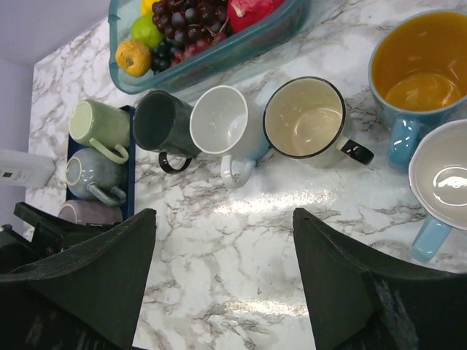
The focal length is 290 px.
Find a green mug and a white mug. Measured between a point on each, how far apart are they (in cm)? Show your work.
Green mug: pixel (99, 125), depth ~ 50.7 cm
White mug: pixel (226, 129), depth ~ 43.8 cm
Offset in the image plane ~ 22.9 cm
Depth offset = 50.7 - 43.8 = 6.9 cm
Straight-line distance = sqrt(offset in the image plane**2 + depth offset**2) = sqrt(22.9**2 + 6.9**2) = 23.9 cm
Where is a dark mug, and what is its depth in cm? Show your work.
Position in the image: (161, 122)
Opposite edges: (140, 102), (195, 155)
Span in the image = sqrt((195 - 140)**2 + (155 - 102)**2) = 76 px
True span ~ 11.7 cm
Depth = focal length * true span / span in the image = 290 * 11.7 / 76 = 44.6 cm
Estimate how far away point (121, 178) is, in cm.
54.2
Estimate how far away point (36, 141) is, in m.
0.777
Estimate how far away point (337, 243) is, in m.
0.094
